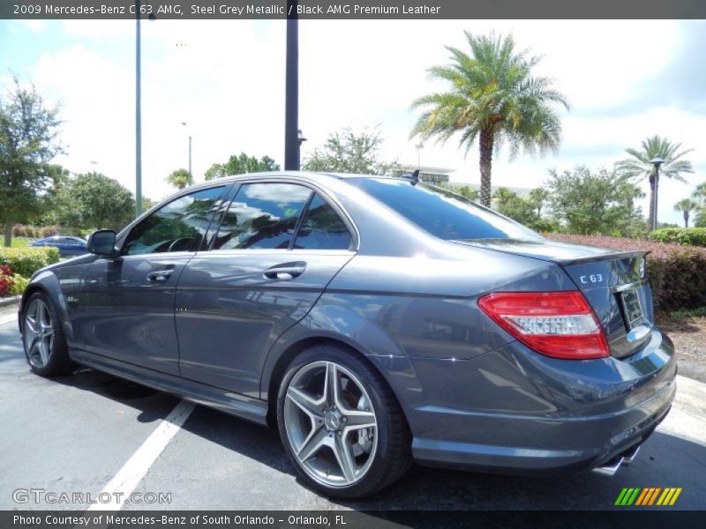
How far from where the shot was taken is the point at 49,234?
49.2 m

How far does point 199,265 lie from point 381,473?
167 centimetres

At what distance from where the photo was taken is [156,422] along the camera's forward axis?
12.0ft

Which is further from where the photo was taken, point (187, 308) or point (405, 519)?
point (187, 308)

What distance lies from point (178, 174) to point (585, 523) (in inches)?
2915

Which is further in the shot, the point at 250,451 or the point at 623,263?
the point at 250,451

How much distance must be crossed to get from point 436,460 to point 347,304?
0.80 meters

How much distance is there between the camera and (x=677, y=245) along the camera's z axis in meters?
9.34

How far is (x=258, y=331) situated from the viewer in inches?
114

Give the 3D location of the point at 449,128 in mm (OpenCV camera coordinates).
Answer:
(3228, -4555, 17766)

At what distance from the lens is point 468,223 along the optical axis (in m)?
3.01

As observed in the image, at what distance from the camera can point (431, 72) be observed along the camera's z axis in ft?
57.5

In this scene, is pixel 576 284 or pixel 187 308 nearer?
pixel 576 284

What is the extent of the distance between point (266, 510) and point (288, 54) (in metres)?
6.18

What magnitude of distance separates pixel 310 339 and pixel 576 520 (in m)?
1.54

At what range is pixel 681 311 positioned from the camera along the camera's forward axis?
8203 mm

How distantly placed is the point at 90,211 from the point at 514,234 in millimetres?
47838

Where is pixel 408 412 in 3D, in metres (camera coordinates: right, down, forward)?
(0.25, 0.66, 2.36)

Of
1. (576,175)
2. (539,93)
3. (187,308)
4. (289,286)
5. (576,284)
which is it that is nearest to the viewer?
(576,284)

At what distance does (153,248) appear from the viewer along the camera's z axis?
151 inches

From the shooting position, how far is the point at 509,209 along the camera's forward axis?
45.6 m

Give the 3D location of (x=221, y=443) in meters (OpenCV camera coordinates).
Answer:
(-0.83, 1.13, 3.35)

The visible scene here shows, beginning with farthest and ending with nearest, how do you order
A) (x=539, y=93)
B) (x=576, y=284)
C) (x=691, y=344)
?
(x=539, y=93) > (x=691, y=344) > (x=576, y=284)
